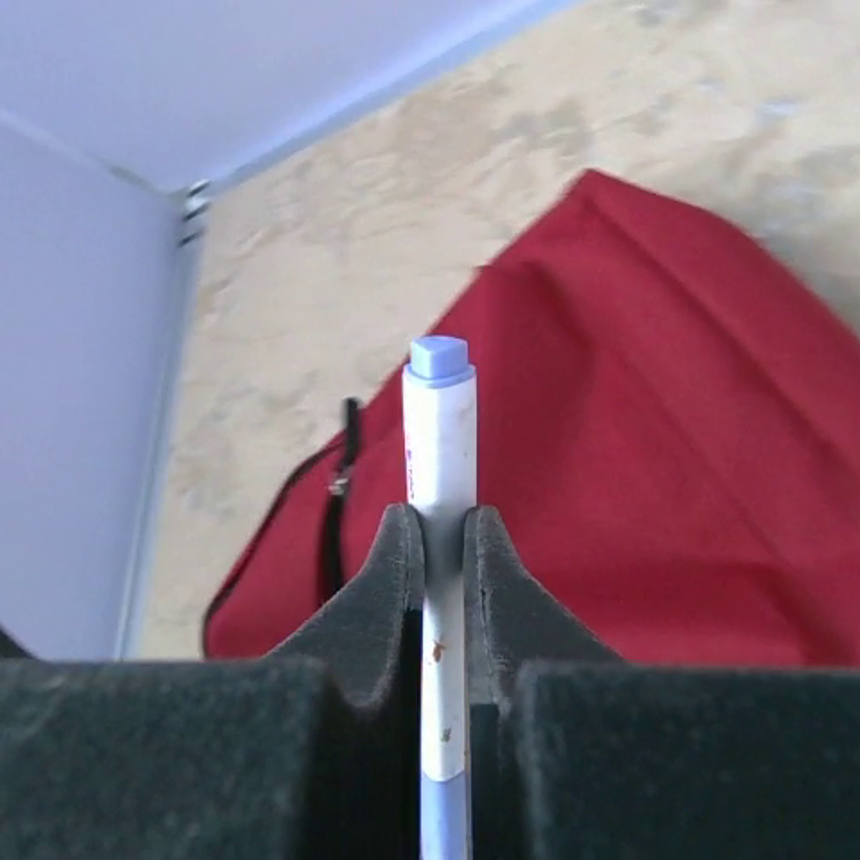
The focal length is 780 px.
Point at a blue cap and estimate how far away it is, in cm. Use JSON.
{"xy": [438, 368], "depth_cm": 13.1}
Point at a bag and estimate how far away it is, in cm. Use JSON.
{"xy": [755, 518], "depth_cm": 28.3}
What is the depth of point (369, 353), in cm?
56.8
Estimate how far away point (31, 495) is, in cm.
71.9
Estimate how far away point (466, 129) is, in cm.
55.8
